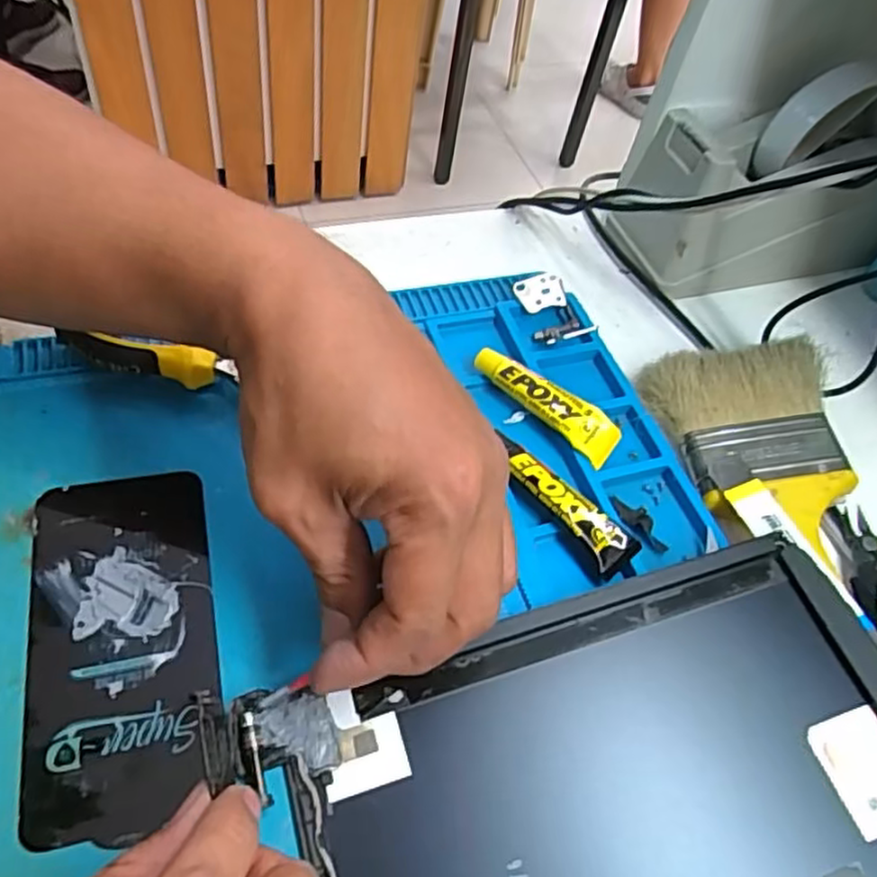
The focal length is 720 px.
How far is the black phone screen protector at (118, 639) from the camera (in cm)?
28.2
